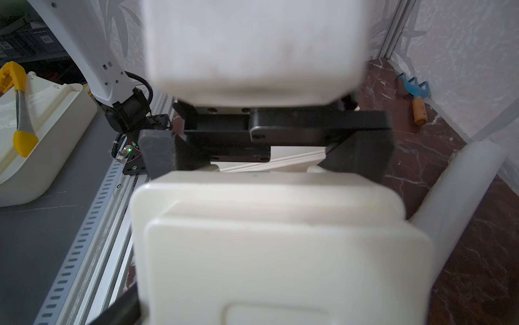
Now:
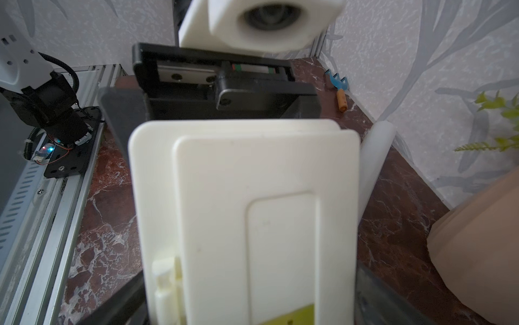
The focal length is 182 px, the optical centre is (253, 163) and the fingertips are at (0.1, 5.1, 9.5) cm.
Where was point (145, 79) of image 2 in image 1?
[184, 113]
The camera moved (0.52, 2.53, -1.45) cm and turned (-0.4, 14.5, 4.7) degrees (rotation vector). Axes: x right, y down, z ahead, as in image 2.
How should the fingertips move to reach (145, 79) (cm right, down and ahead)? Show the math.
Match in image 1: (184, 113)
Lens distortion: small, but non-square pixels can throw off triangulation
Estimated depth ≈ 10.4 cm
Right of the camera ≈ -6.1 cm
Down from the camera ≈ -4.5 cm
From the fingertips = (right, down, depth) - fingertips = (-6.1, -4.5, 10.4) - (0.1, 5.1, 9.5) = (-6.2, -9.6, 0.9) cm
Would closing now pinch that exact spot? no
